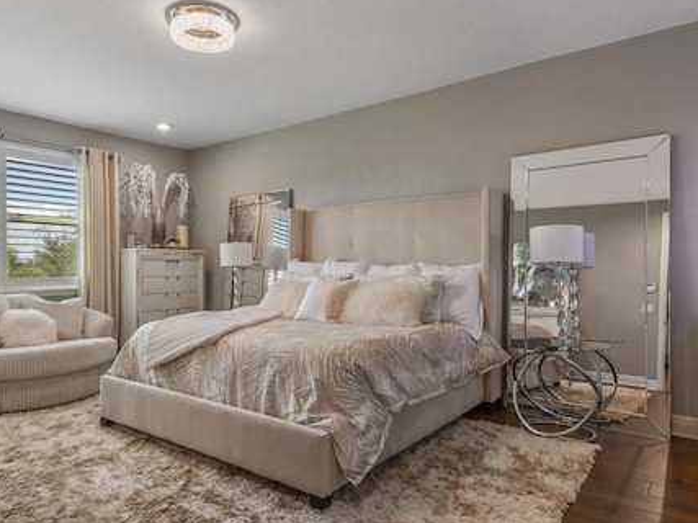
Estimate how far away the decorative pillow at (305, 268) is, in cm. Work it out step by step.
Opposite edges: (287, 266), (320, 269)
True size ≈ 31.1 cm
Size in pixels = √((320 − 287)² + (269 − 266)²) = 33 px
Focal length ≈ 490 px
Distance from the camera = focal length × true size / size in pixels = 490 × 31.1 / 33 = 461.8 cm
